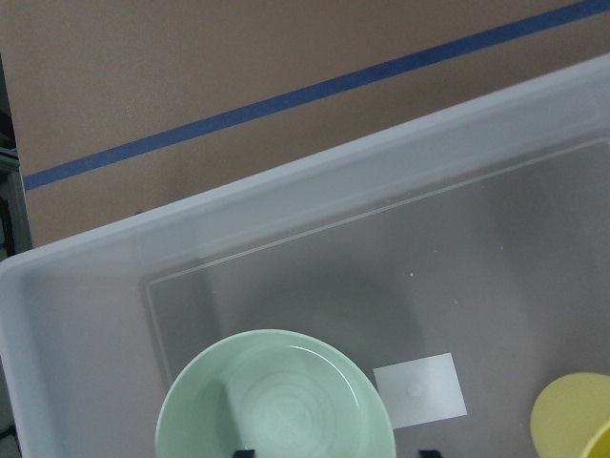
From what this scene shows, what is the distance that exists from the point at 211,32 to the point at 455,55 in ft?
0.507

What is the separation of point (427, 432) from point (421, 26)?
0.778 feet

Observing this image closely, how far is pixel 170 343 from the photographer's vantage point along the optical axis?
277 mm

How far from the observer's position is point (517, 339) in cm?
24.5

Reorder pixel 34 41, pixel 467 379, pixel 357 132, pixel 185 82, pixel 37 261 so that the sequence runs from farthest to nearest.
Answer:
pixel 34 41
pixel 185 82
pixel 357 132
pixel 467 379
pixel 37 261

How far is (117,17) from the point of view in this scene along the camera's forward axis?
0.300 m

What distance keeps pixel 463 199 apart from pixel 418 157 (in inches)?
1.39

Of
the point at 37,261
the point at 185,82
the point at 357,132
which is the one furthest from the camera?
the point at 185,82

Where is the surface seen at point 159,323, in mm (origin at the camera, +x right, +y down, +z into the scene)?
(-92, 58, 279)

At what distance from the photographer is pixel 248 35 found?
285 millimetres

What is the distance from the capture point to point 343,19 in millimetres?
275

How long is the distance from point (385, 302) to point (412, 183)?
71 mm

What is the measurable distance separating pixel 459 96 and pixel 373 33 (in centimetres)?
6.6

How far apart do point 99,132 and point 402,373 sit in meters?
0.247

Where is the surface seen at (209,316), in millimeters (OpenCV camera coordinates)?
(-60, 52, 275)

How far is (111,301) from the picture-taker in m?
0.284

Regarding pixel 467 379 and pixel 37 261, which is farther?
pixel 467 379

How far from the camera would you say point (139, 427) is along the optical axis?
27.5 cm

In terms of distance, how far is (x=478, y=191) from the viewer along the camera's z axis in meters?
0.254

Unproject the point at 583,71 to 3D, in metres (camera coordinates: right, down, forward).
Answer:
(0.098, -0.057, 0.156)

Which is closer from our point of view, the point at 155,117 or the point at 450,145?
the point at 450,145

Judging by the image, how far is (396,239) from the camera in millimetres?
260

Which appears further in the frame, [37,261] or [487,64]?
[487,64]
